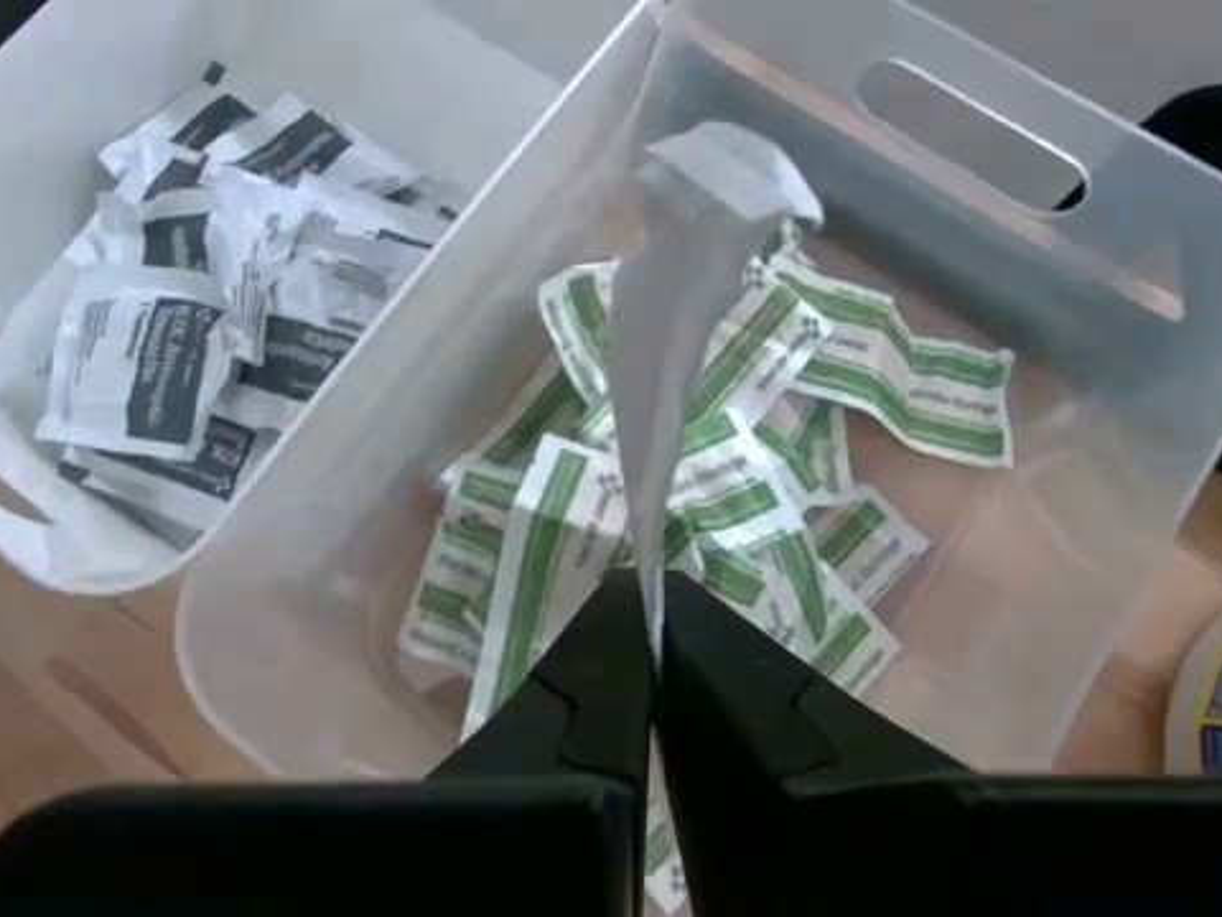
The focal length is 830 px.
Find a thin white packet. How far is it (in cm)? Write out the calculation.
Pixel: (141, 360)
Opposite edges: (123, 451), (159, 271)
Apparent size = sqrt((159 - 123)**2 + (451 - 271)**2) = 184 px
Real size ~ 4.7 cm
Distance from the camera = focal length * real size / apparent size = 830 * 4.7 / 184 = 21.2 cm
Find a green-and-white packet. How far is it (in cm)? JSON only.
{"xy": [927, 383], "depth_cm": 22.5}
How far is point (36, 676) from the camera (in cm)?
21.8
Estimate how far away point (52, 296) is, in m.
0.24
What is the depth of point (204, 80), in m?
0.25
